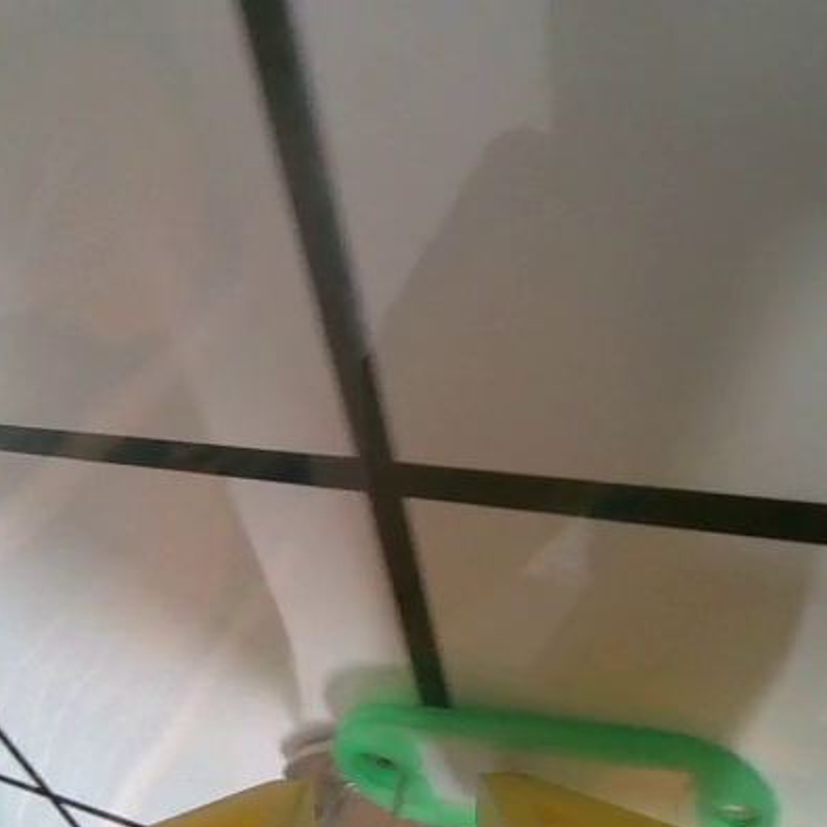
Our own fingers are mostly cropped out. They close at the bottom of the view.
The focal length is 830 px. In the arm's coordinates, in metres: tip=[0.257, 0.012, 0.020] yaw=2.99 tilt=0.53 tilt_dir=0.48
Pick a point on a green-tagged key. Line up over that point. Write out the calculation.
Green-tagged key: at (545, 733)
Going straight down, the gripper lands at: (417, 767)
Error right in the image ≈ 0.013 m
Error up in the image ≈ 0.013 m
Image right, in the arm's axes = (cos(yaw), sin(yaw)) = (cos(2.99), sin(2.99)) = (-0.989, 0.151)
Image up, in the arm's axes = (-sin(yaw), cos(yaw)) = (-0.151, -0.989)
Move = error right · image right + error up · image up = 0.013 · (-0.989, 0.151) + 0.013 · (-0.151, -0.989) = (-0.015, -0.011) m
New position = tip + move = (0.257, 0.012) + (-0.015, -0.011) = (0.242, 0.001) m
Length of the move = √((-0.015)² + (-0.011)²) = 0.019 m
Lined up already (within 0.02 m)? 0.019 < 0.02, so yes
